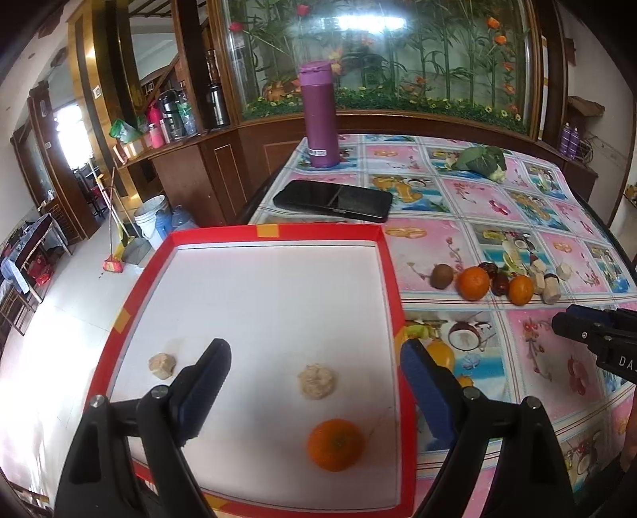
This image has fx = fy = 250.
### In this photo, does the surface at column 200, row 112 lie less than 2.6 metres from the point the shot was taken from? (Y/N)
Y

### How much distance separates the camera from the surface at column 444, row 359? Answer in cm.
17.1 centimetres

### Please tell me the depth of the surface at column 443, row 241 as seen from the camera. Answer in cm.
26.8 centimetres

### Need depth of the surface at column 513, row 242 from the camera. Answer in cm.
25.2 centimetres

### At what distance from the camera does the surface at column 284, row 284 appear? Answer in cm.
23.3 centimetres

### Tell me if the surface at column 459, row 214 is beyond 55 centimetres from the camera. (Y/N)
N

